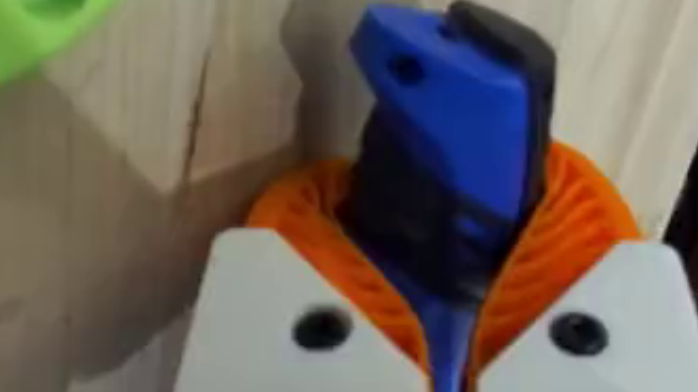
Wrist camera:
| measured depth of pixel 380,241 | 17.4 centimeters |
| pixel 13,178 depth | 14.0 centimeters |
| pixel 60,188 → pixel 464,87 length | 7.9 centimeters |
